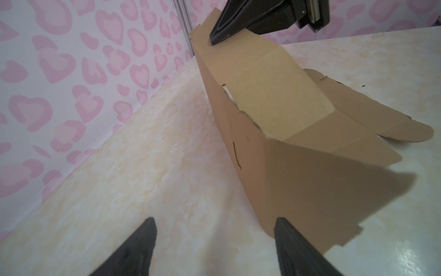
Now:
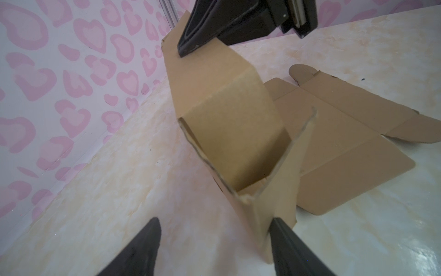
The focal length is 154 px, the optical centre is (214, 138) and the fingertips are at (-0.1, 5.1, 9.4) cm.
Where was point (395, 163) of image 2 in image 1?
[386, 156]
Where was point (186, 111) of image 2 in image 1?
[227, 80]
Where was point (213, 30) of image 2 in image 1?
[243, 22]
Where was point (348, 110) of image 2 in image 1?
[350, 110]
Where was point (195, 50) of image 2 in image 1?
[226, 39]
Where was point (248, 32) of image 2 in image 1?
[273, 24]
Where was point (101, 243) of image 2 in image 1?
[117, 219]
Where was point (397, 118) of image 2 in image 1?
[392, 121]
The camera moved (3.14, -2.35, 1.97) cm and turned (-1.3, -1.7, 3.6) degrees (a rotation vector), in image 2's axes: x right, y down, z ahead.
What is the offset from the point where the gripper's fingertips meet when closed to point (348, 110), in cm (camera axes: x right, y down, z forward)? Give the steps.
Same point in image 1: (350, 110)
Lens distortion: small
Corrected for the turn = (350, 110) rotated by (1.3, 1.7, -3.6) degrees = (357, 97)
Disparity in y = 97 - 110 = -13 px
Pixels from centre = 97 - 138 = -41 px
Depth = (focal length · move down - pixels from centre · move ahead) / disparity = (154 · (-2.35) - (-41) · 1.97) / (-13) = (-361.9 - (-80.77)) / (-13) = -281.13 / (-13) = 21.6 cm
Right of the camera ≈ 18.8 cm
Down from the camera ≈ -3.6 cm
From the fingertips = (right, down, depth) - fingertips = (18.8, -3.6, 21.6) - (-0.1, 5.1, 9.4) = (18.9, -8.7, 12.2) cm
Between the fingers? no
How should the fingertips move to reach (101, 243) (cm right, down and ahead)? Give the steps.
Same point in image 1: (117, 219)
Lens distortion: small
Corrected for the turn = (117, 219) rotated by (1.3, 1.7, -3.6) degrees = (129, 219)
Disparity in x = 129 - 101 = 28 px
Pixels from centre = 129 - 214 = -85 px
Depth = (focal length · move right - pixels from centre · move ahead) / disparity = (154 · 3.14 - (-85) · 1.97) / 28 = (483.56 - (-167.45)) / 28 = 651.01 / 28 = 23.3 cm
Right of the camera ≈ -17.1 cm
Down from the camera ≈ 14.9 cm
From the fingertips = (right, down, depth) - fingertips = (-17.1, 14.9, 23.3) - (-0.1, 5.1, 9.4) = (-17.0, 9.8, 13.9) cm
Between the fingers? no
